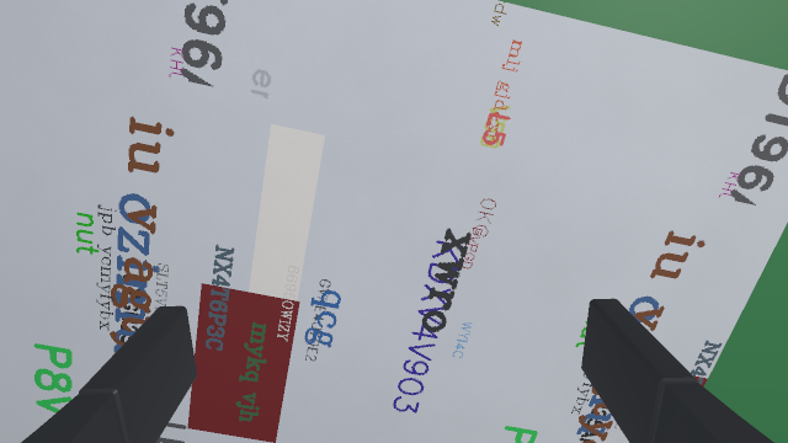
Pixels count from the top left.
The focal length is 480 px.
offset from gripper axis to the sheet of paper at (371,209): 0.6 centimeters to the left / 2.3 centimeters up.
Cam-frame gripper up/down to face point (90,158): Up.
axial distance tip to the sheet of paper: 3.9 centimeters.
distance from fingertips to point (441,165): 5.6 centimeters.
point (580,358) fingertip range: 8.5 centimeters.
